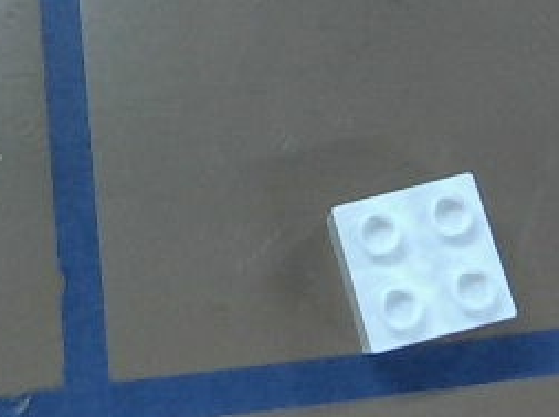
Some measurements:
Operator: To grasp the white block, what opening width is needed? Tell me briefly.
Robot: That'd be about 3.2 centimetres.
